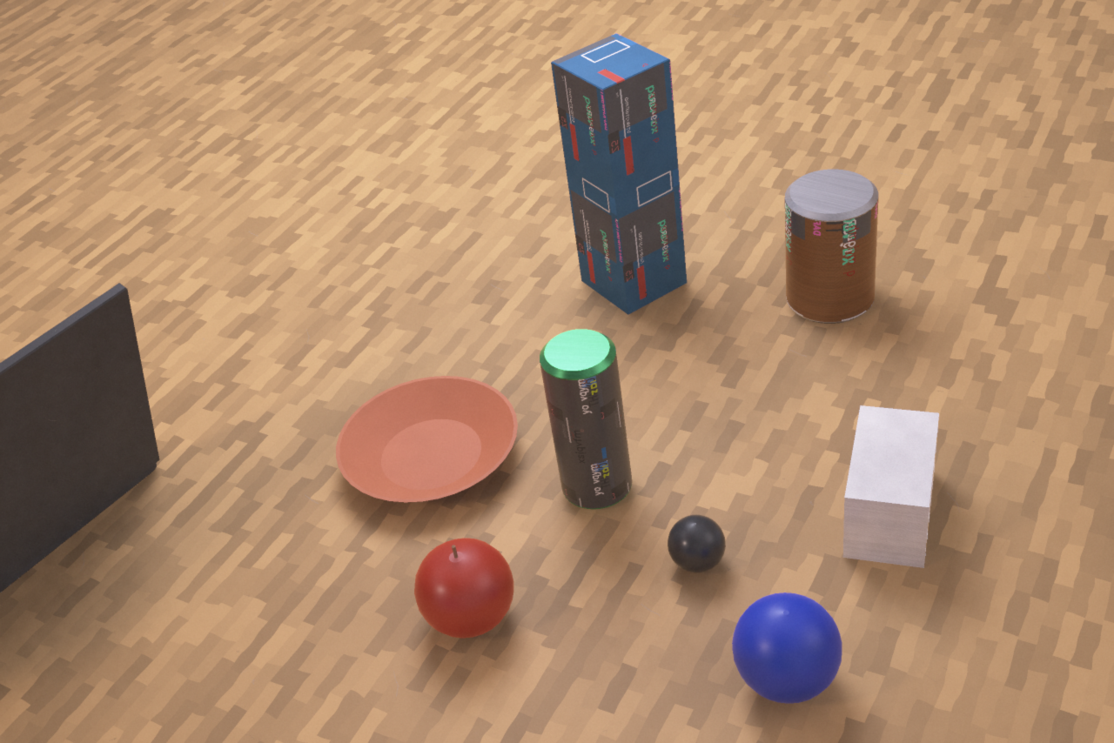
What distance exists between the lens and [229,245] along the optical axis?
50.78 inches

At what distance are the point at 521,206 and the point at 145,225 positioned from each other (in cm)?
40.0

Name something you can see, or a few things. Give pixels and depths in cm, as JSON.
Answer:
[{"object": "ball", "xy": [787, 647], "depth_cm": 75.7}]

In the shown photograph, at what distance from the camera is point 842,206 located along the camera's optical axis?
3.319 ft

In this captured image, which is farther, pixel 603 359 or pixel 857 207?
pixel 857 207

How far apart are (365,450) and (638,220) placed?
0.967 feet

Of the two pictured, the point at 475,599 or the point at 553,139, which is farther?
the point at 553,139

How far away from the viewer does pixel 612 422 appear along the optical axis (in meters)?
0.895

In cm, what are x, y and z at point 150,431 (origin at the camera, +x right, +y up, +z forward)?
(-31.8, -4.7, 100.4)

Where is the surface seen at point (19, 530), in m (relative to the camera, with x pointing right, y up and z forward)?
(-0.391, -0.116, 0.933)

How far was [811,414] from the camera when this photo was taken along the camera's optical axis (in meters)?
0.994

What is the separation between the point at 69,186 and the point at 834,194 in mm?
866

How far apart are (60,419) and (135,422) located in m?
0.084

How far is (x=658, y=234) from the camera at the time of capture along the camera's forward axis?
1.092m

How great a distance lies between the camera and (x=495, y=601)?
838 mm

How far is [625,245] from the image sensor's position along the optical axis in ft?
3.530

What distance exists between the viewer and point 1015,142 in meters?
1.254

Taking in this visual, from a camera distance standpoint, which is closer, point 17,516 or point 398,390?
point 17,516
